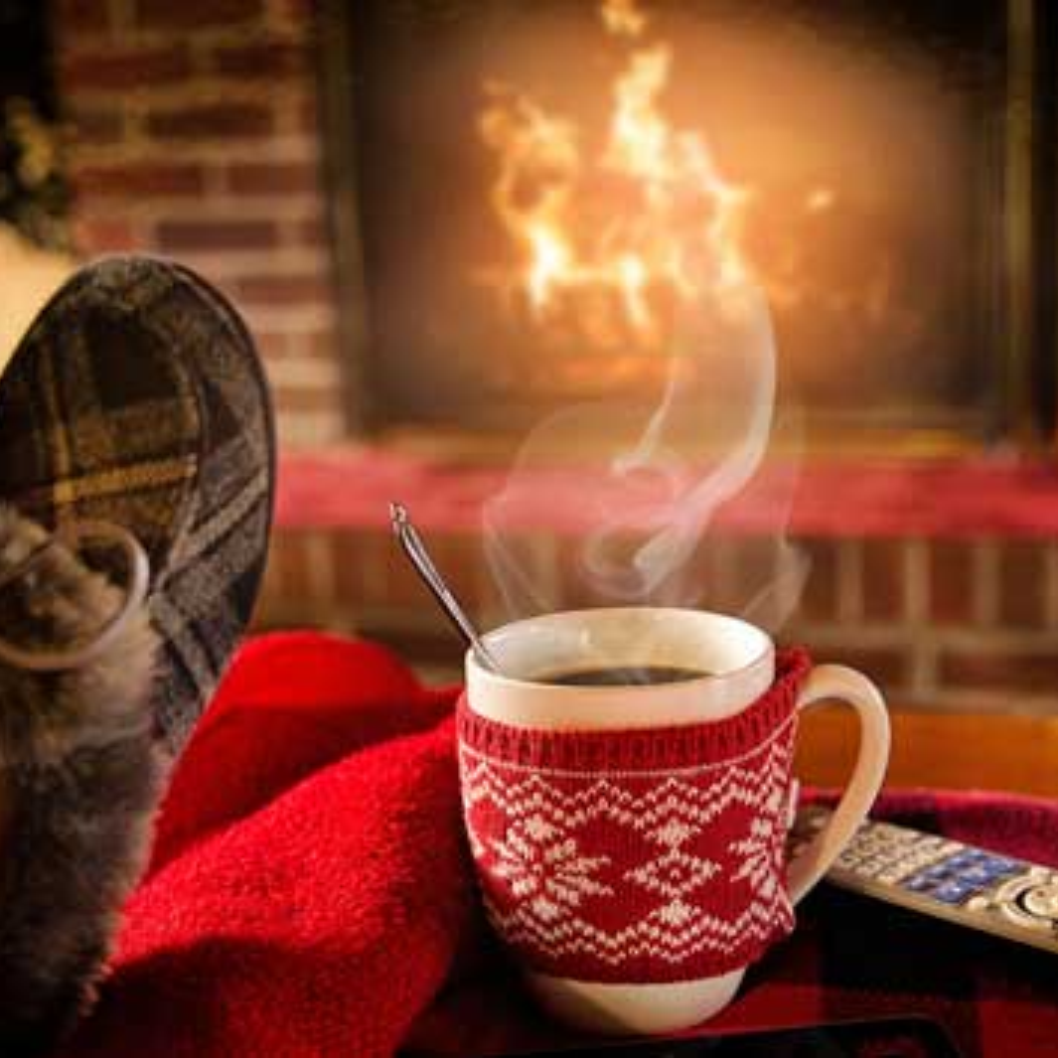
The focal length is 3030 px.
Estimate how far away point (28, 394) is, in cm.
92.8
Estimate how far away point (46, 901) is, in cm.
81.6
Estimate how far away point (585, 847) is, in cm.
76.1
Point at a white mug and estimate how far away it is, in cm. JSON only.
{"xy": [648, 713], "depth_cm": 75.0}
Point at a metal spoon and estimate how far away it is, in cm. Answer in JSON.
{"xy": [439, 585], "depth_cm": 80.1}
